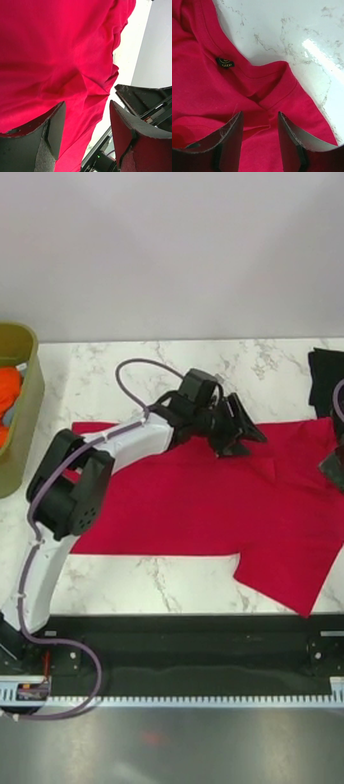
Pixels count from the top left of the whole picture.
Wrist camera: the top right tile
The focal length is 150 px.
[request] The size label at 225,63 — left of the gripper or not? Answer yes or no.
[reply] Yes.
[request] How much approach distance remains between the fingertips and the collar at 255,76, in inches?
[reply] Approx. 1.7 inches.
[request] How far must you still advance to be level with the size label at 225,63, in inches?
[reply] Approx. 2.1 inches.
